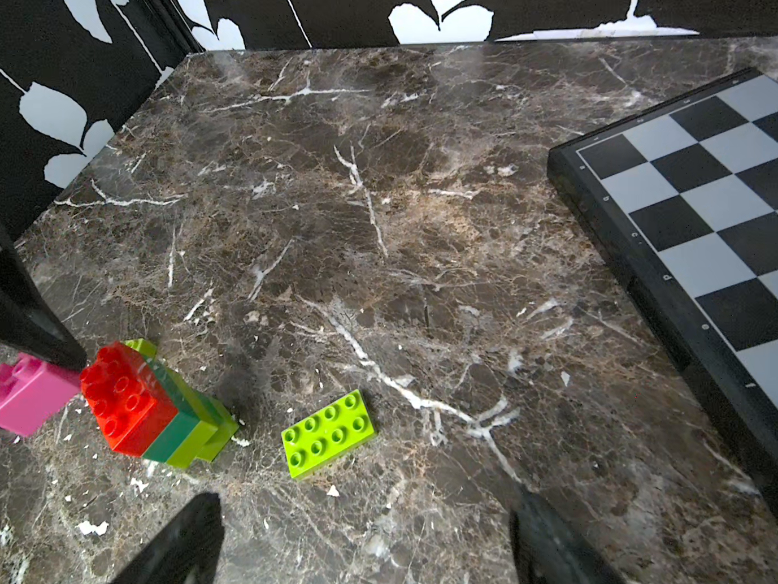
Prompt: Taking min over x of the image's centre point and the red building block at (131, 406), which would be picked, the centre or the object?
A) the centre
B) the object
Response: B)

Prompt: To move the pink brick at (30, 389) to the centre of the picture, should it be slid left or right?
A) left
B) right
Response: B)

Prompt: If an object sitting exactly at the photo's centre swapped places with the pink brick at (30, 389), which way would that object move, left or right?
A) left
B) right
Response: A)

